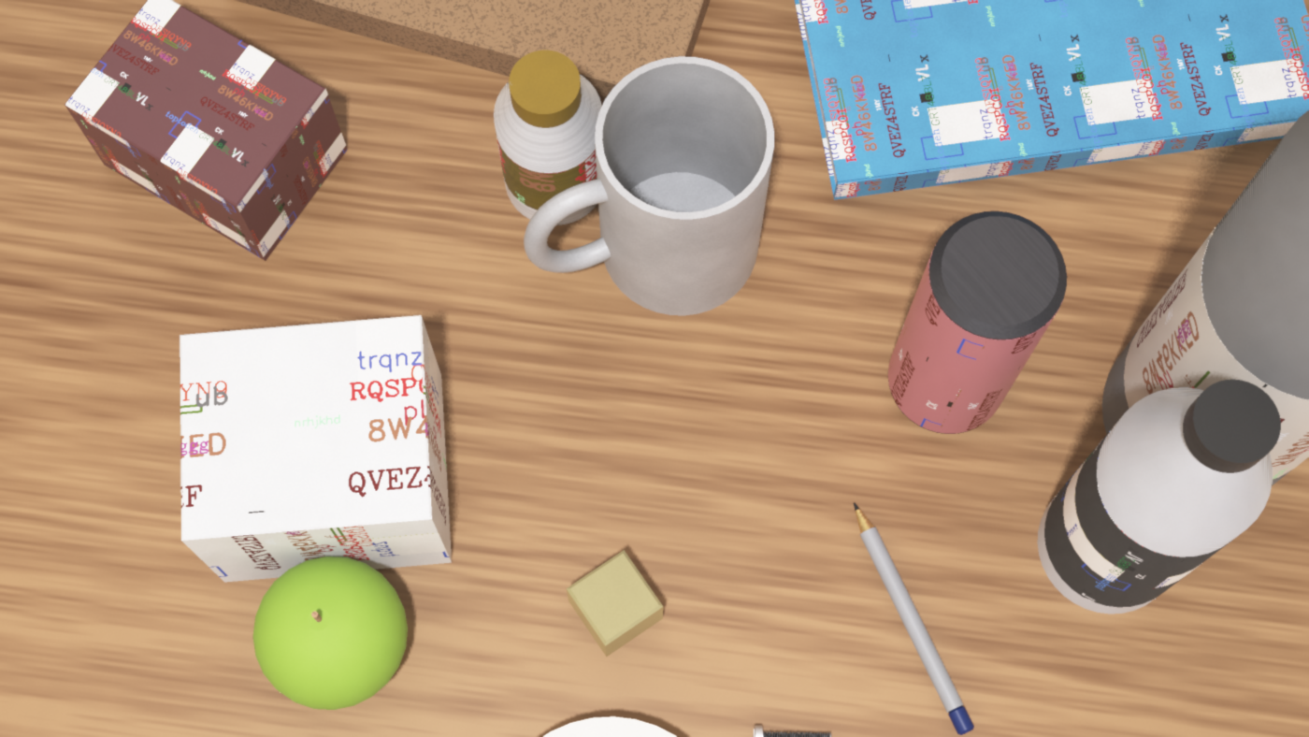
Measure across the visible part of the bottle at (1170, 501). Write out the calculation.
Real size ≈ 5.9 cm
Endpoints: (1112, 428), (1212, 554)
Size in pixels = √((1212 − 1112)² + (554 − 428)²) = 161 px
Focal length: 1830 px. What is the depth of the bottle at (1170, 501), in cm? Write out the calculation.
Distance = focal length × real size ÷ size in pixels = 1830 × 5.9 ÷ 161 = 67.1 cm
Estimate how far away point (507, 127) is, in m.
0.784
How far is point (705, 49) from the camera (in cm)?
88.0
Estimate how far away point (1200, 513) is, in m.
0.658
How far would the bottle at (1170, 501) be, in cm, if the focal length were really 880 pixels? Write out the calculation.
Distance = focal length × real size ÷ size in pixels = 880 × 5.9 ÷ 161 = 32.2 cm
